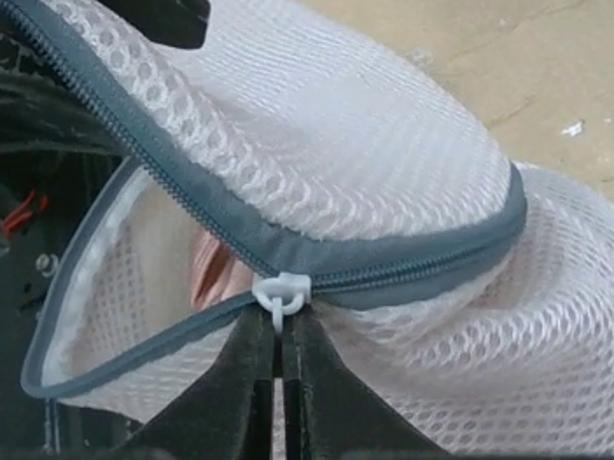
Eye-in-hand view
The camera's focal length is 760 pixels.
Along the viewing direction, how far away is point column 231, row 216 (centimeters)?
13.1 cm
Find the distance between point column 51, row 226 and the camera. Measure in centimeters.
44.5 cm
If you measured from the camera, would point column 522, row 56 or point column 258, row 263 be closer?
Point column 258, row 263
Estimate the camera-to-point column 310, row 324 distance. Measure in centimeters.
12.6 cm
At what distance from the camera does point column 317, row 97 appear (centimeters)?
16.9 cm
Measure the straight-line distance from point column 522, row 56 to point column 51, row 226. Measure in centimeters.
28.1 cm
